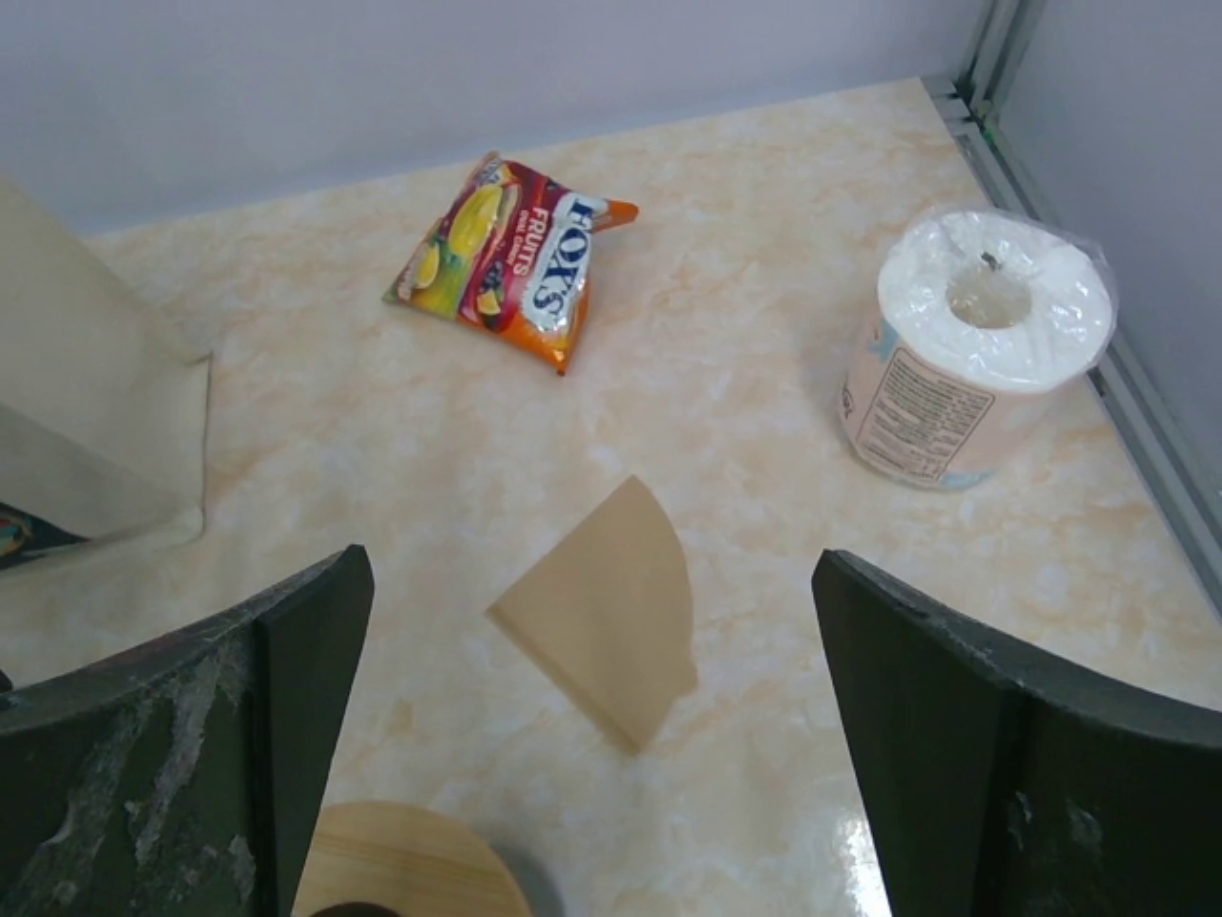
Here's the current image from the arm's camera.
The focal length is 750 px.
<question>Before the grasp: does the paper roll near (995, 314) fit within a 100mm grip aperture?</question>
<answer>yes</answer>
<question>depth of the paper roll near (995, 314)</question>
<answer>354mm</answer>
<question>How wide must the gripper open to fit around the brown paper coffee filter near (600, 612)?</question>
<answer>107mm</answer>
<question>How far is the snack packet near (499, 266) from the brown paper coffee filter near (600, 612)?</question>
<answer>231mm</answer>
